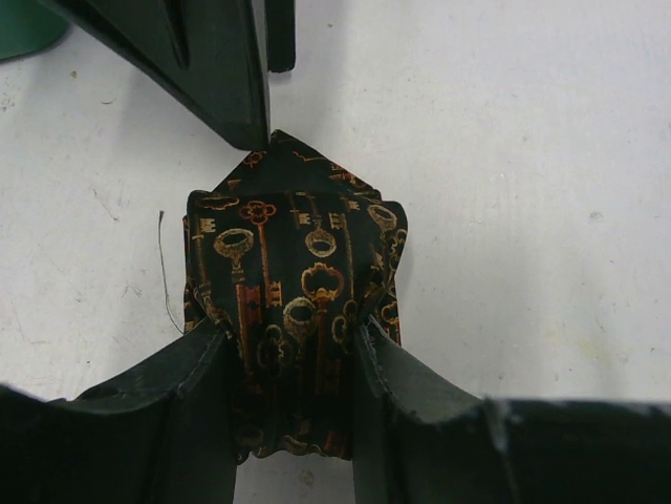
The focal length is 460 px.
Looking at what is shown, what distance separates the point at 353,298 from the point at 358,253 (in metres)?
0.012

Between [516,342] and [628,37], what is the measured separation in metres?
0.154

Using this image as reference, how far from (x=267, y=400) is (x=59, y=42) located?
0.231 metres

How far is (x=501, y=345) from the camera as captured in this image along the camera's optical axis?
0.164m

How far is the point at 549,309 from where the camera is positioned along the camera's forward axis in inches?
6.61

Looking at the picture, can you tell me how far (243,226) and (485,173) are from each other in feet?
0.372

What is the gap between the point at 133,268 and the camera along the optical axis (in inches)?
7.16

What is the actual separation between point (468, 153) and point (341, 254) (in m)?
0.101

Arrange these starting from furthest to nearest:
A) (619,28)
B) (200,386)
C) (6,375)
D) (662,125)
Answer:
(619,28), (662,125), (6,375), (200,386)

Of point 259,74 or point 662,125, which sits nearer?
point 259,74

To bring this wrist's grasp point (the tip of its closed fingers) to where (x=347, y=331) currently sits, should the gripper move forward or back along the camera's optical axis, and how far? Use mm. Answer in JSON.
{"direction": "back", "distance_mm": 31}

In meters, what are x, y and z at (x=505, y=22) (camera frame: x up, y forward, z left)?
(0.108, 0.218, -0.081)

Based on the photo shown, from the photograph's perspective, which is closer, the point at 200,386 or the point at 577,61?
the point at 200,386

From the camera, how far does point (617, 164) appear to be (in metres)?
0.188

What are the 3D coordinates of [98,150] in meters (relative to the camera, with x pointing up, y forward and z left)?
(0.047, 0.204, 0.110)

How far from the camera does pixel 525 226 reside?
0.180 m

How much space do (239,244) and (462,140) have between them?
12.1cm

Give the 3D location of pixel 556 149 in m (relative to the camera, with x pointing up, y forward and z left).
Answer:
(0.042, 0.192, -0.091)

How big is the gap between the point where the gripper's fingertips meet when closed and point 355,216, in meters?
0.040

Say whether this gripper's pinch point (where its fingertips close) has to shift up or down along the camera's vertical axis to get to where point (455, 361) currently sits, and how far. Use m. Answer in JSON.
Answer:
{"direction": "down", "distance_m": 0.020}

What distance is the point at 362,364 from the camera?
90 millimetres

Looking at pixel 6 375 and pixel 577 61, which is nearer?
pixel 6 375

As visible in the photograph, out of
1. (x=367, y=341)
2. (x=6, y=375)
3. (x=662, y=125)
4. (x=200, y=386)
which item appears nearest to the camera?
(x=200, y=386)

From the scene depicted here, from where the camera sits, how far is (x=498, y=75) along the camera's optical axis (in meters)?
0.208

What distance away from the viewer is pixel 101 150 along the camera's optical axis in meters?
0.204

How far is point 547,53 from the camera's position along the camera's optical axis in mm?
211

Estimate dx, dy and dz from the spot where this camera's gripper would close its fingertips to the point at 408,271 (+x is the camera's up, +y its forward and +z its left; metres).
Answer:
(0.011, 0.027, -0.040)
